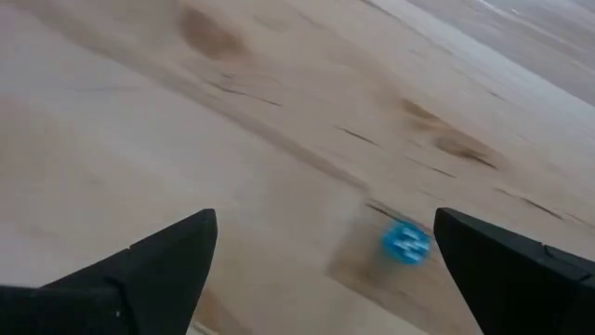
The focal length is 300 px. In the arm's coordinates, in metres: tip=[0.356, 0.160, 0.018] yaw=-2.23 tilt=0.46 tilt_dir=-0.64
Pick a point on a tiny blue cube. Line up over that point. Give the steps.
Tiny blue cube: at (405, 240)
Where the gripper would land: (328, 212)
Error right in the image ≈ 0.031 m
Error up in the image ≈ -0.011 m
Image right, in the arm's axes = (cos(yaw), sin(yaw)) = (cos(-2.23), sin(-2.23)) = (-0.612, -0.790)
Image up, in the arm's axes = (-sin(yaw), cos(yaw)) = (0.790, -0.612)
Move = error right × image right + error up × image up = 0.031 × (-0.612, -0.790) + (-0.011) × (0.790, -0.612) = (-0.028, -0.018) m
Target = tip + move = (0.356, 0.160) + (-0.028, -0.018) = (0.328, 0.142) m
Distance to move = √((-0.028)² + (-0.018)²) = 0.033 m
Lined up already (within 0.02 m)? 0.033 ≥ 0.02, so no
